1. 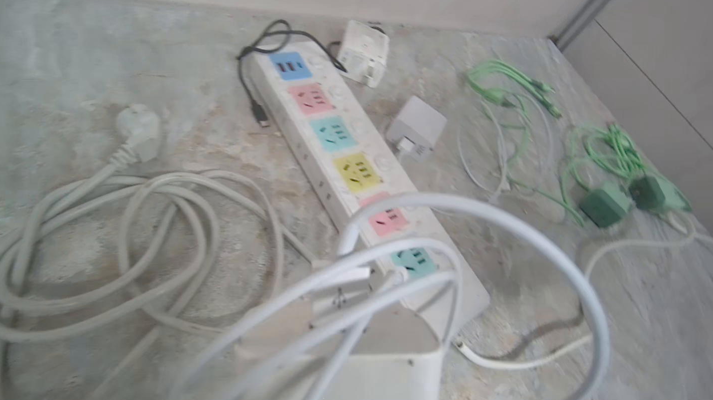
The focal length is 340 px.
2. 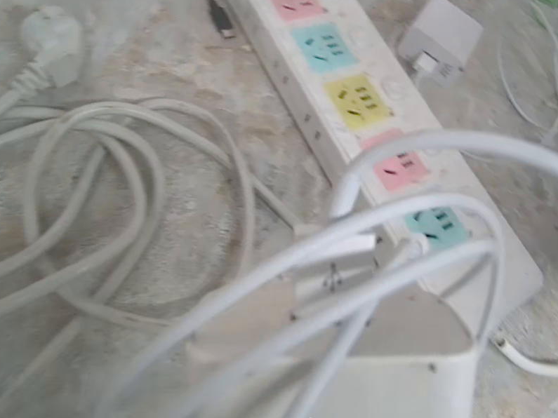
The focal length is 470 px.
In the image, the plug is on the left.
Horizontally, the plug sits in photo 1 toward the left.
